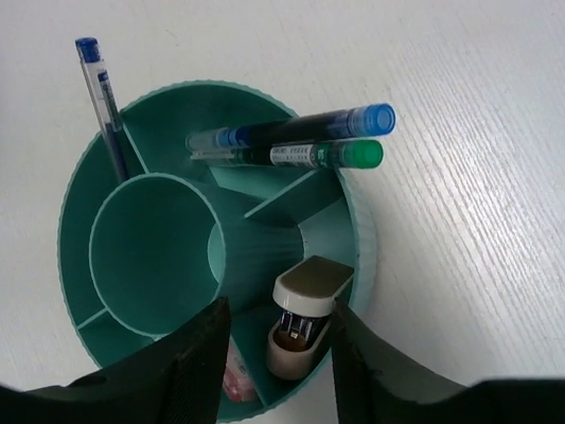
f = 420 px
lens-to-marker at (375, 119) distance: 126 millimeters
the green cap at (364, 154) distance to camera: 135 millimeters
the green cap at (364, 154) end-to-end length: 14 millimeters
